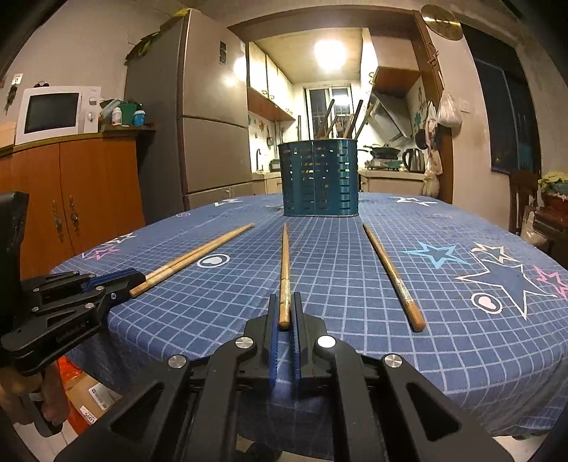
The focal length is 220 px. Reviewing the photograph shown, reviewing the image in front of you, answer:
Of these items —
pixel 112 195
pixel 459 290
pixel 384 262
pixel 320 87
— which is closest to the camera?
pixel 459 290

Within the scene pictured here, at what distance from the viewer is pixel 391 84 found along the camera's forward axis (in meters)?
1.44

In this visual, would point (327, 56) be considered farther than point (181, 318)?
Yes

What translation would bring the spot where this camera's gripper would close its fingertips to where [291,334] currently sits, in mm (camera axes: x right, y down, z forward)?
(3, 13, -18)

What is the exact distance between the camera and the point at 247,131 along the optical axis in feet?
3.98

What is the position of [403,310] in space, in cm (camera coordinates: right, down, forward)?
(7.5, 4.3, 11.7)

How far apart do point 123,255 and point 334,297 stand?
0.979ft

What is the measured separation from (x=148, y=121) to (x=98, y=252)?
912 mm

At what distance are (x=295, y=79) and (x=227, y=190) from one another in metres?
2.83

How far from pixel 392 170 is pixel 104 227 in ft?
7.26

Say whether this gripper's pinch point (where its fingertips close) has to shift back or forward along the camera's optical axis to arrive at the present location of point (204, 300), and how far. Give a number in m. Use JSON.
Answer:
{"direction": "forward", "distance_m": 0.019}

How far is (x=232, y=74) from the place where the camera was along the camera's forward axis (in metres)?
0.97

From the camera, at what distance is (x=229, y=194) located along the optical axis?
3.652ft

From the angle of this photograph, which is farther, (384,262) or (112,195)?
(112,195)

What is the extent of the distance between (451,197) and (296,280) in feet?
4.67

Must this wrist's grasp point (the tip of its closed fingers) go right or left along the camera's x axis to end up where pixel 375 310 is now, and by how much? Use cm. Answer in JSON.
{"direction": "right", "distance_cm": 5.6}

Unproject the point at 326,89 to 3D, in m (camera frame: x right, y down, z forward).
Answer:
(0.718, -2.518, 2.922)

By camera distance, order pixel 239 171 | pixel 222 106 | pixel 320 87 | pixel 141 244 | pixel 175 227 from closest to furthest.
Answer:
pixel 141 244 < pixel 175 227 < pixel 222 106 < pixel 239 171 < pixel 320 87

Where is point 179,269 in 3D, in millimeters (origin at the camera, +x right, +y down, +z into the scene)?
(-104, 28, 203)

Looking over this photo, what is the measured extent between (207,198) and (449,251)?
0.96m

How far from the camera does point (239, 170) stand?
118.8 cm

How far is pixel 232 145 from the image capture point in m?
1.10

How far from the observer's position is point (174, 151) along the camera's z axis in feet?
2.69

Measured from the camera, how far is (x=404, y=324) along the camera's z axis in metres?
0.10

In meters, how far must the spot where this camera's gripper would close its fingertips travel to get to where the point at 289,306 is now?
0.005

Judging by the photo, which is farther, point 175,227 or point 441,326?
point 175,227

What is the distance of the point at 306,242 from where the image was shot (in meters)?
0.26
